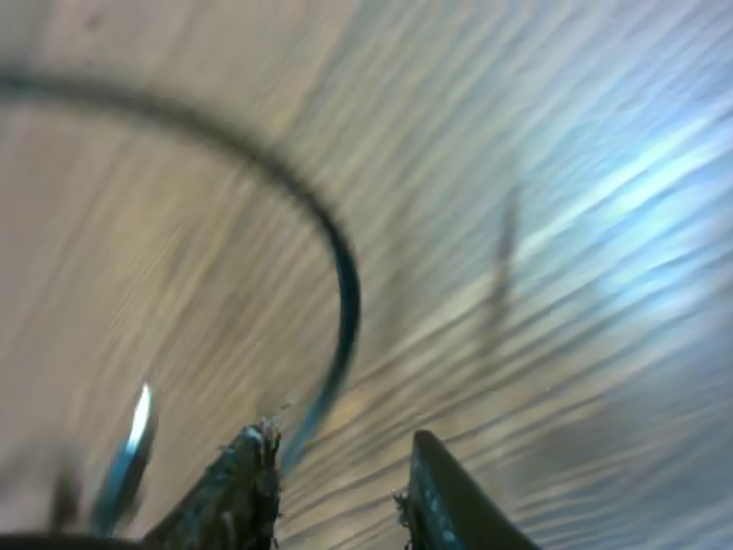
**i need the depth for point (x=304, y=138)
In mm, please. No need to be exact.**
221

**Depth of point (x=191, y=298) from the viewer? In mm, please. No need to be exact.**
269

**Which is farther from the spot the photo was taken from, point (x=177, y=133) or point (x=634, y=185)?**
point (x=177, y=133)

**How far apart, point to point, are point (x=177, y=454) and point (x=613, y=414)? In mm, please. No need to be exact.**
229

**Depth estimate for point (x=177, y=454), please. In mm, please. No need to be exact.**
277

